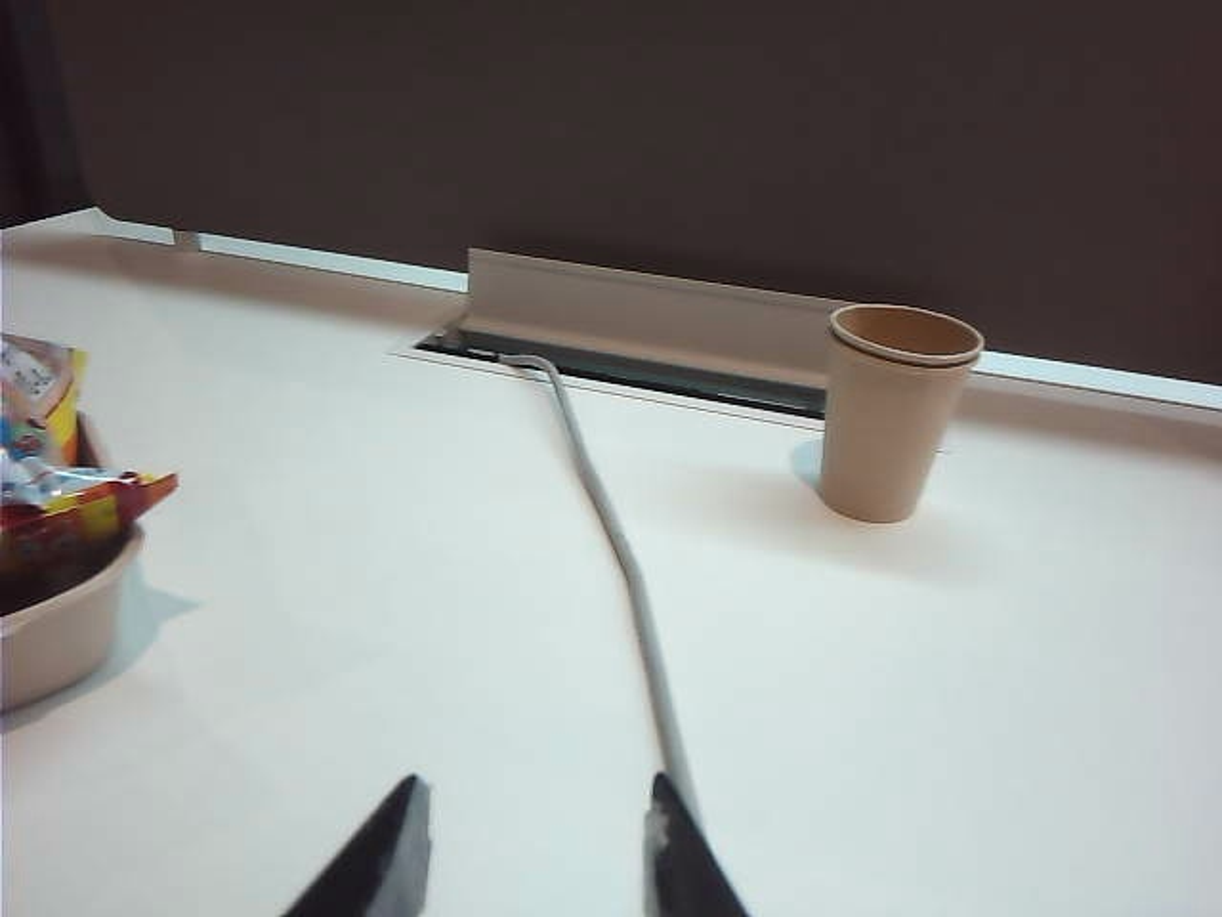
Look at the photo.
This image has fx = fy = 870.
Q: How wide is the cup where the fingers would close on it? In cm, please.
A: Measured across, the cup comes to 5.9 cm.
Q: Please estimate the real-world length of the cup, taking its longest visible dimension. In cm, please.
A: Taking its longest dimension, the cup measures about 11.3 cm.
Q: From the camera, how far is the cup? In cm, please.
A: From the viewpoint of this photo, the cup is 40.9 cm away.
